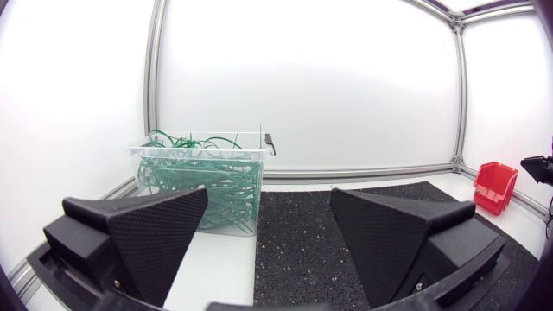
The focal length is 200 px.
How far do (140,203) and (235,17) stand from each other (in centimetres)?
64.9

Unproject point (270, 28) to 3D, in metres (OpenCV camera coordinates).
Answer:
(0.005, -0.360, 0.555)

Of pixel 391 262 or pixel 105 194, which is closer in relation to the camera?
pixel 391 262

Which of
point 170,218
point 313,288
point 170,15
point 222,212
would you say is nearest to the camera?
point 170,218

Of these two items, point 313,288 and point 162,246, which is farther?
point 313,288

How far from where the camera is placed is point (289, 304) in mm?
179

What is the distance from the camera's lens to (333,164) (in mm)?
646

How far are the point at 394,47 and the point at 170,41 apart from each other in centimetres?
81.3

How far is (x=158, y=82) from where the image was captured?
0.575 meters

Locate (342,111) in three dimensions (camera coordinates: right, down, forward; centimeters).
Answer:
(24.5, -10.0, 61.1)

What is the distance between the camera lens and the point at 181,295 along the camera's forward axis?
0.185 metres

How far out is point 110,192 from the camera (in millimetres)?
366

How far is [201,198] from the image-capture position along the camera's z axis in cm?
10.7

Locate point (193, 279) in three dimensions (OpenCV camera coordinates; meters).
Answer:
(-0.110, 0.203, 0.220)

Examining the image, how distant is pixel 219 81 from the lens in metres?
0.586

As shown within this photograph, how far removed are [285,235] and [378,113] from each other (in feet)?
1.744

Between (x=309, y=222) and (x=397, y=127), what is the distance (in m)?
0.523

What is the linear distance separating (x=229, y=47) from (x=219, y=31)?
0.227 feet

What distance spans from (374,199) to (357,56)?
25.36 inches

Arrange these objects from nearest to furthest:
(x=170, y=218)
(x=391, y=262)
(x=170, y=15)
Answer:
(x=391, y=262) → (x=170, y=218) → (x=170, y=15)

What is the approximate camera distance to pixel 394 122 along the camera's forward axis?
0.622 metres

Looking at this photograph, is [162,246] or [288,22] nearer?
[162,246]

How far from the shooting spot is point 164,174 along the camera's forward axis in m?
0.307
